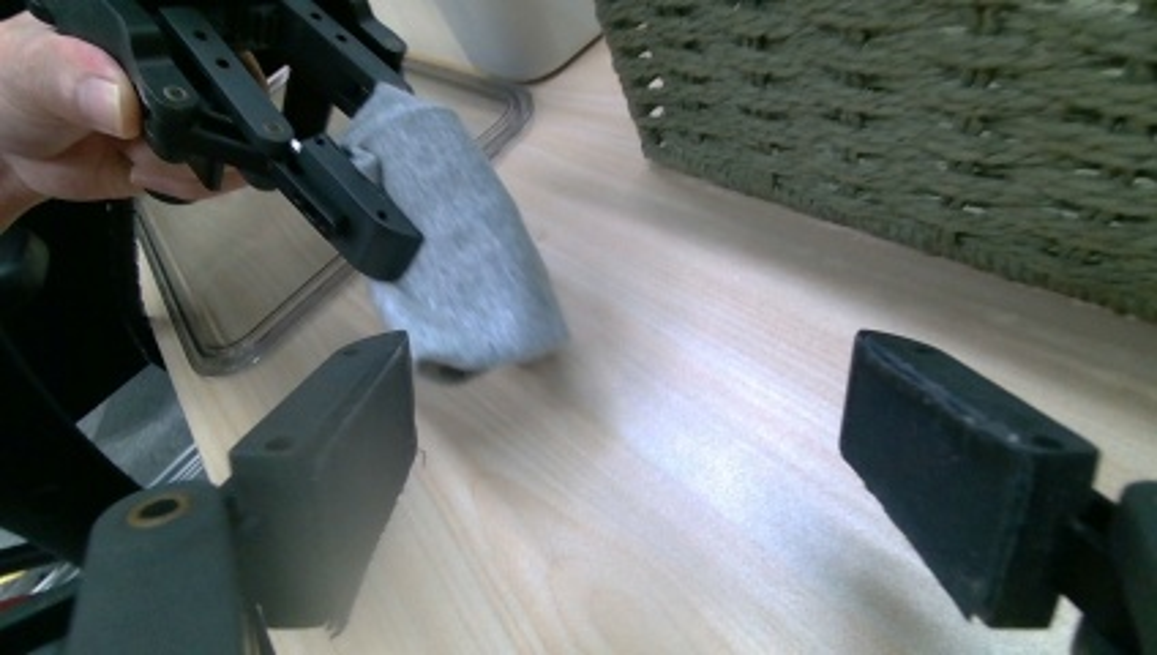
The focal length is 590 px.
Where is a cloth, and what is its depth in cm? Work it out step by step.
Position in the image: (470, 301)
Edges: (371, 99), (499, 368)
Size in the image = sqrt((499 - 371)^2 + (368 - 99)^2) = 298 px
True size ≈ 8.0 cm
Distance from the camera = focal length * true size / size in the image = 590 * 8.0 / 298 = 15.8 cm
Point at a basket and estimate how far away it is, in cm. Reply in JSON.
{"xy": [942, 121], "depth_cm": 13.4}
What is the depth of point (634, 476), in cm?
15.5
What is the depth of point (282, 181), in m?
0.157
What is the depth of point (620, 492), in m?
0.154
